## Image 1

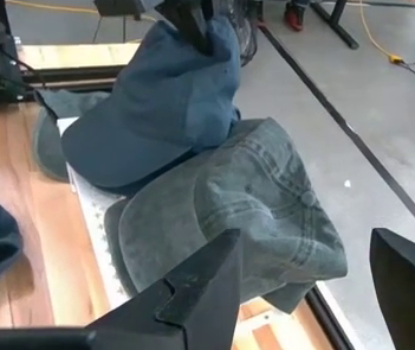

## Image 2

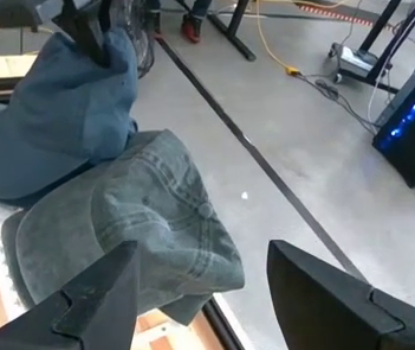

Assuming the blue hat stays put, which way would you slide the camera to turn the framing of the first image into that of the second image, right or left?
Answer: right
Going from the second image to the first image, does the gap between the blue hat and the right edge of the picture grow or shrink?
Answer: shrink
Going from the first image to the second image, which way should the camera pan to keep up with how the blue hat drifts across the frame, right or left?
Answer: left
